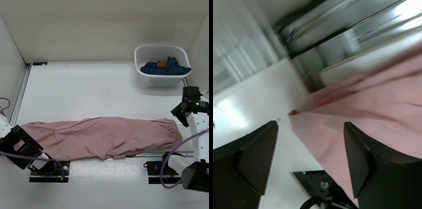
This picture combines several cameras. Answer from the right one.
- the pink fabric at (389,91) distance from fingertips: 3.7 in
